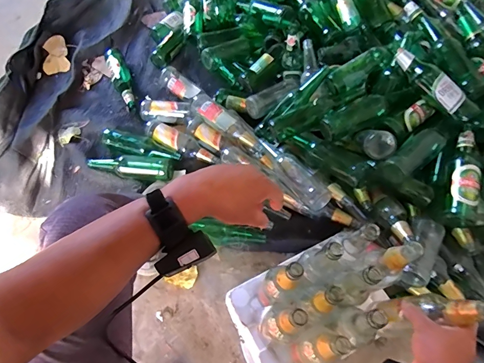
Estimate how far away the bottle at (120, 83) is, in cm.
125.8
